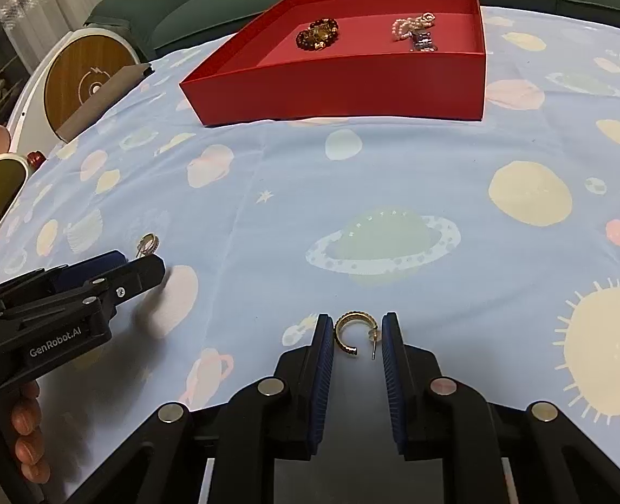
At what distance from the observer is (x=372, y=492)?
0.10 meters

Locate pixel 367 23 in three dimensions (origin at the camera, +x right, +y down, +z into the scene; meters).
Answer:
(0.061, -0.275, 0.329)

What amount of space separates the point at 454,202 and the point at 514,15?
0.32 m

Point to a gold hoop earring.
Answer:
[350, 333]

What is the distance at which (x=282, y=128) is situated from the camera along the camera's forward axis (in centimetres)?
24.1

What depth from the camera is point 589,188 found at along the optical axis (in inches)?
5.28

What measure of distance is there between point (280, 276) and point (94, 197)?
25.7 cm

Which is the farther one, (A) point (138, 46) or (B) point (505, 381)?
(A) point (138, 46)

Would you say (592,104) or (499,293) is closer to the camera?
(499,293)

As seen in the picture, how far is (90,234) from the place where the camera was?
0.26m

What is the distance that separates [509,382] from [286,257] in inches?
4.84

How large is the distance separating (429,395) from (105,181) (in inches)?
14.14

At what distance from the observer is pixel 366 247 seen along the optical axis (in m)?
0.16

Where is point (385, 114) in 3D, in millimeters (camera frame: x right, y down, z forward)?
(50, -95, 212)

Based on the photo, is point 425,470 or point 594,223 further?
point 594,223

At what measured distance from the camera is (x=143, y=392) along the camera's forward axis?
158mm

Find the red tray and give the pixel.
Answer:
(333, 82)

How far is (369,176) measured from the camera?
188 mm

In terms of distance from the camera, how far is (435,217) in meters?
0.16
